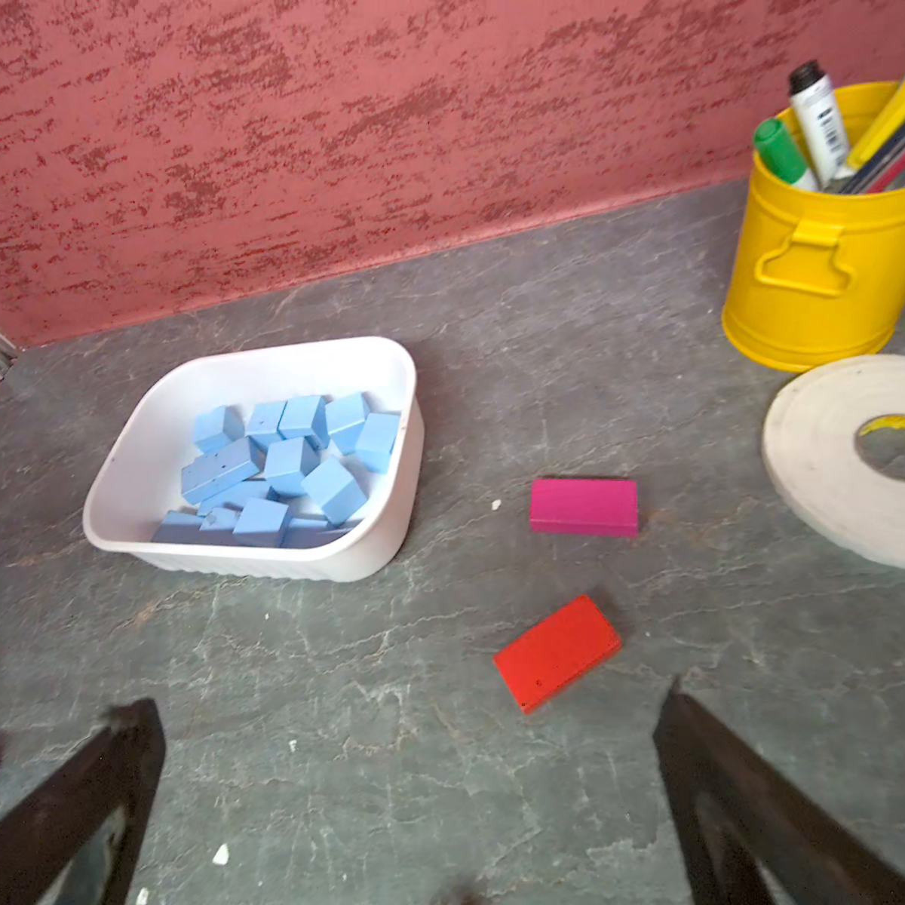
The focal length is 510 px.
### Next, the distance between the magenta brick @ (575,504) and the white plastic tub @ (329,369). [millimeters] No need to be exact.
206 millimeters

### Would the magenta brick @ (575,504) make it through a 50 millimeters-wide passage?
yes

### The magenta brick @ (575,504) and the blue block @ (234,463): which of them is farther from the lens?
the blue block

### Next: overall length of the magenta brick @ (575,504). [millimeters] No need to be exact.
60 millimeters

